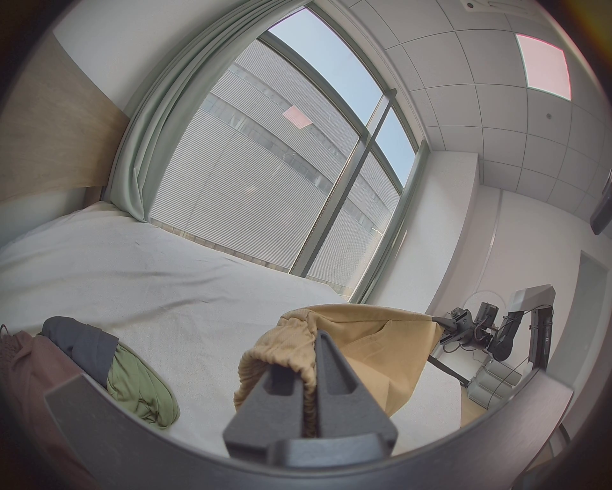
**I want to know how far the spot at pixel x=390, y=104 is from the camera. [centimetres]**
About 149.3 centimetres

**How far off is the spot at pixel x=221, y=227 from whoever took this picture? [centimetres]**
About 112.8 centimetres

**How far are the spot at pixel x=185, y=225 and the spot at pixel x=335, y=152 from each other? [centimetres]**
About 145.2 centimetres

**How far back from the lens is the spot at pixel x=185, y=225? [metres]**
About 0.977 metres

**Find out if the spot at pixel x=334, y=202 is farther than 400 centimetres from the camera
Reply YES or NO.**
NO

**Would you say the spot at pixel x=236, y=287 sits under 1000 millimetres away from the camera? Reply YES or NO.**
YES

